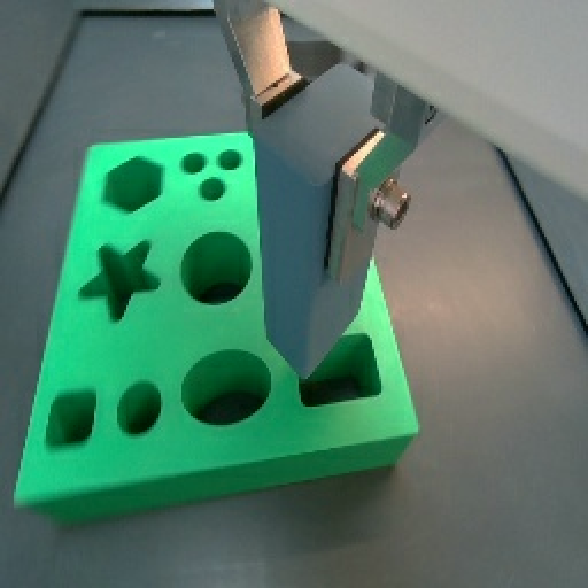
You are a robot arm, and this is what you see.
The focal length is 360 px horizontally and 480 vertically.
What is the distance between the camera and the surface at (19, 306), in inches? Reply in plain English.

The estimated depth of the surface at (19, 306) from the camera is 11.9 inches.

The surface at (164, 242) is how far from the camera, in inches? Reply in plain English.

The distance from the camera to the surface at (164, 242) is 10.8 inches.

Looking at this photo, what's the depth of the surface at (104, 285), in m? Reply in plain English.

The surface at (104, 285) appears at a camera distance of 0.268 meters.

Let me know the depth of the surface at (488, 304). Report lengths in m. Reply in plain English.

The estimated depth of the surface at (488, 304) from the camera is 0.319 meters.

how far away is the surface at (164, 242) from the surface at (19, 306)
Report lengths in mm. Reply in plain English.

As the crow flies, the surface at (19, 306) to the surface at (164, 242) is 142 millimeters.

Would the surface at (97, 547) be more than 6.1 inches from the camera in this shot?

yes

